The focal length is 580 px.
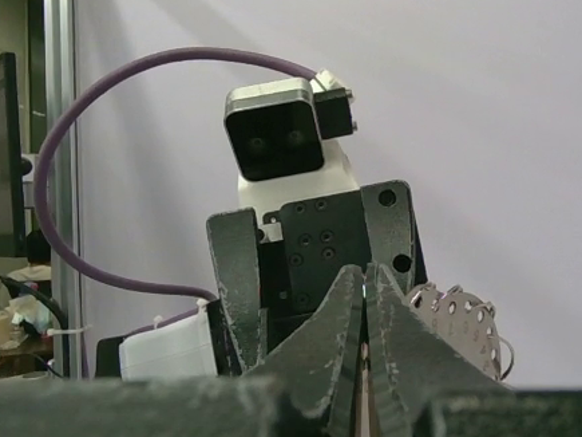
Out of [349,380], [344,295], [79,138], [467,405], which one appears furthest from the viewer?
[79,138]

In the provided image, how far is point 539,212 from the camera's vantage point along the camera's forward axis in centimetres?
73.7

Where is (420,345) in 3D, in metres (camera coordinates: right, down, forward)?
(0.021, 0.020, 0.090)

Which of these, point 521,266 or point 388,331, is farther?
point 521,266

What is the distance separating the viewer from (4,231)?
0.647m

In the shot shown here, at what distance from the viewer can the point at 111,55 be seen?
78.2cm

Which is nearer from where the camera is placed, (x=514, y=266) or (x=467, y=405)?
(x=467, y=405)

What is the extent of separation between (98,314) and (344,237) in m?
0.606

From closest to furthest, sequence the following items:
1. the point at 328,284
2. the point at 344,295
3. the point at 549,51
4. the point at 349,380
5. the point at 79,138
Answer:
the point at 349,380 → the point at 344,295 → the point at 328,284 → the point at 549,51 → the point at 79,138

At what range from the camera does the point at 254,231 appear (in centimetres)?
25.6

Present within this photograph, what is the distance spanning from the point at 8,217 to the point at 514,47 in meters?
0.633

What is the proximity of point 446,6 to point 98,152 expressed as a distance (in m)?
0.494

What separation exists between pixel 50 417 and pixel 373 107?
0.746 metres

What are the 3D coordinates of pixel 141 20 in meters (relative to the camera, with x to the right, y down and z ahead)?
(-0.191, -0.257, 0.777)

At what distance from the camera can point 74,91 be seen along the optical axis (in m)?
0.780

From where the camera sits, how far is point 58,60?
2.512 feet

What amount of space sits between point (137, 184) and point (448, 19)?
0.463m

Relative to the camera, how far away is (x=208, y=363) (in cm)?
40.7

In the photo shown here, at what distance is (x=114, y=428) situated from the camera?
0.110 ft

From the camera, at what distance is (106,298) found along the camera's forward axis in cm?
79.0

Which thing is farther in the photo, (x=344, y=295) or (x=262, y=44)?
(x=262, y=44)

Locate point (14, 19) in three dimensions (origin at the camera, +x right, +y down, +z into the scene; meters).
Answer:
(-1.849, -1.348, 4.157)

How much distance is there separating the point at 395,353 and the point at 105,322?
29.82 inches
